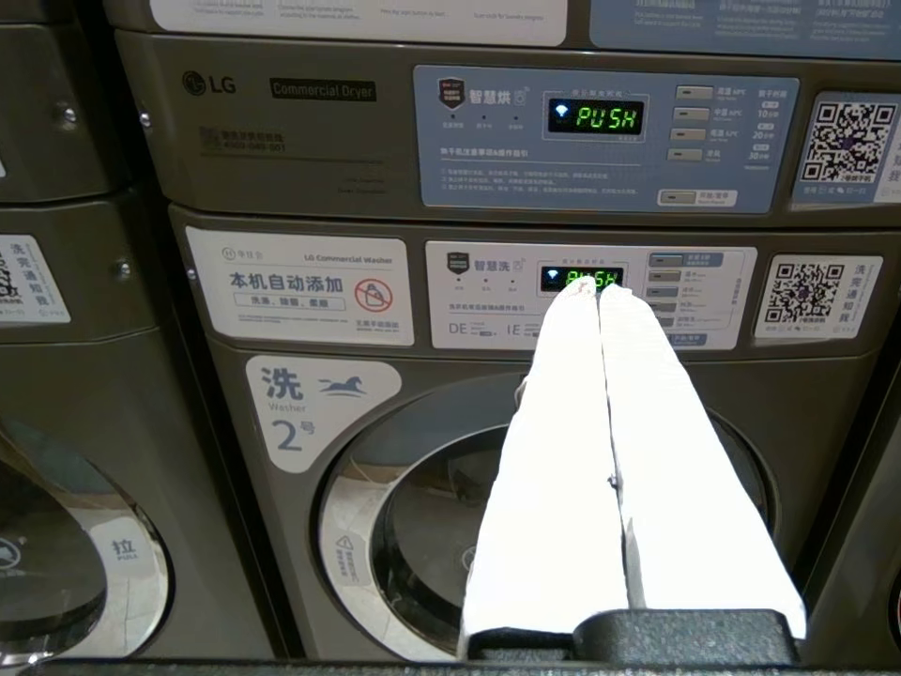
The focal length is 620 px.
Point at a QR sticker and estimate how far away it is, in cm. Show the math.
Pixel: (851, 123)
Edges: (840, 182), (857, 102)
Size in the image = sqrt((857 - 840)^2 + (182 - 102)^2) = 82 px
True size: about 6.0 cm
Depth = focal length * true size / size in the image = 620 * 6.0 / 82 = 45.4 cm
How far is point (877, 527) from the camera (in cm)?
70.8
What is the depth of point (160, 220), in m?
0.56
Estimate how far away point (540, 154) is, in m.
0.46
